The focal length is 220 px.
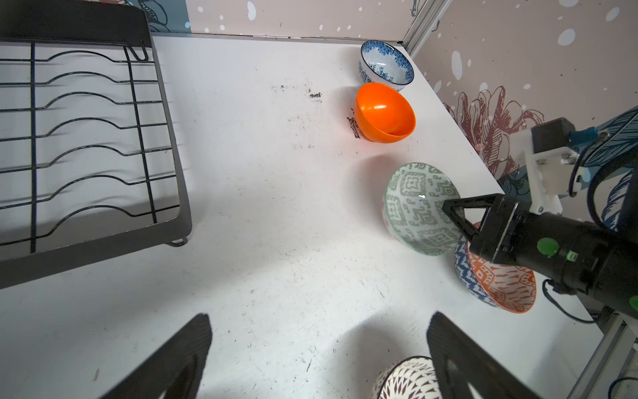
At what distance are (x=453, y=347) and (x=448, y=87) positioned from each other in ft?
2.257

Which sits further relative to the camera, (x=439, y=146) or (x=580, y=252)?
(x=439, y=146)

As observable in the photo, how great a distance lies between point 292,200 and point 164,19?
380mm

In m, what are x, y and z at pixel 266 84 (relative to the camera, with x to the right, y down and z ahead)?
(-0.089, -0.181, 0.395)

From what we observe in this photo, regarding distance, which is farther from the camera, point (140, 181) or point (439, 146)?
point (439, 146)

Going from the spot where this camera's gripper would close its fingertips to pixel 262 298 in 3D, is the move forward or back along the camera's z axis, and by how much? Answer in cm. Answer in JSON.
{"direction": "forward", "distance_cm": 15.9}

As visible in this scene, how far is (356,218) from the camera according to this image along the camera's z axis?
0.337 m

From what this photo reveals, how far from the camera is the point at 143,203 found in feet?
0.833

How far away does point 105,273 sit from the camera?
0.724 feet

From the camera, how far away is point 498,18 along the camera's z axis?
1.566 ft

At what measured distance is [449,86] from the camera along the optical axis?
60.1 centimetres

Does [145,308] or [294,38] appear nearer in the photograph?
[145,308]

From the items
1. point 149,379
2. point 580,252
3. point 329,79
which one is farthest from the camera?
point 329,79

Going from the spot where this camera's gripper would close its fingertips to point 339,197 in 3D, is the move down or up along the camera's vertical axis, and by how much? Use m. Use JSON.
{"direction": "up", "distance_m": 0.047}

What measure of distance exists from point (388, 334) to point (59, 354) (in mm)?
323

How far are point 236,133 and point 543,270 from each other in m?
0.386

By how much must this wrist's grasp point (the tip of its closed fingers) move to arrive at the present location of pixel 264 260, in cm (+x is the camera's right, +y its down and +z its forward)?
(-6.5, 2.4, 17.7)

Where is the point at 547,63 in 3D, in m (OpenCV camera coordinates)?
(0.441, -0.237, 0.429)

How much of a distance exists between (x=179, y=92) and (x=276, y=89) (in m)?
0.151

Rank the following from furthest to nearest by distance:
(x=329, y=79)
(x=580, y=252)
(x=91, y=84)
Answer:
(x=329, y=79) > (x=91, y=84) > (x=580, y=252)

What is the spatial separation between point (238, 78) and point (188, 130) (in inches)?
5.17

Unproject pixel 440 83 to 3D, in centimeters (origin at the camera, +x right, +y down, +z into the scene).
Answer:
(34.0, -29.0, 62.2)

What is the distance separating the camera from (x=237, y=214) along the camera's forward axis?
0.285 m

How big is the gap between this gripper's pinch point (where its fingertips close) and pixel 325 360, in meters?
0.196

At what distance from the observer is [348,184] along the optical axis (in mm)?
360

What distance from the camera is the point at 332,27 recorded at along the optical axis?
21.00 inches

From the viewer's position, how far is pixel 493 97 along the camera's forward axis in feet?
1.705
